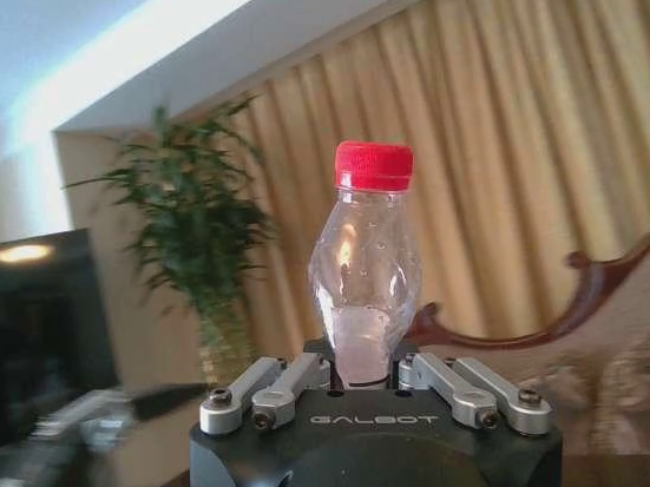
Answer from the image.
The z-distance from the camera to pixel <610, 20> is 193 cm.
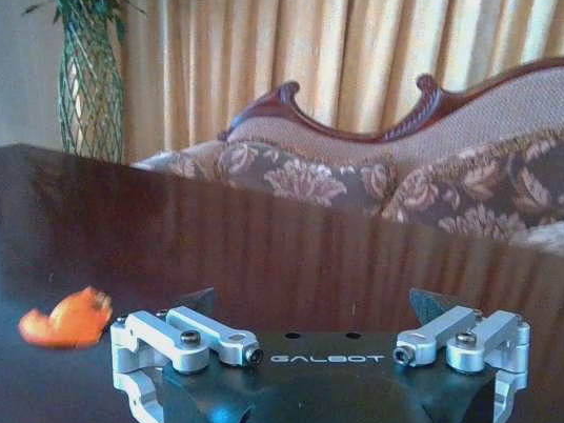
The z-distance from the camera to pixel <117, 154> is 219 cm.
